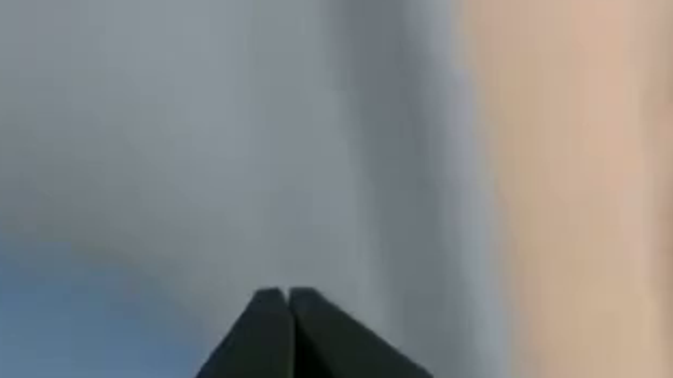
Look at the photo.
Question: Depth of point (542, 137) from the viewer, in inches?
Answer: Roughly 7.7 in from the viewpoint.

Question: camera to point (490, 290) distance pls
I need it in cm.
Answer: Depth: 19.3 cm.

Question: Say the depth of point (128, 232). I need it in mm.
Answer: Estimated at 150 mm.

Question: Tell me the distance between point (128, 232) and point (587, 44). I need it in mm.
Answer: It's about 129 mm.

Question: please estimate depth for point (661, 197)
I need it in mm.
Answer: I'd say 211 mm.

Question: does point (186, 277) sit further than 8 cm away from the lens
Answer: yes

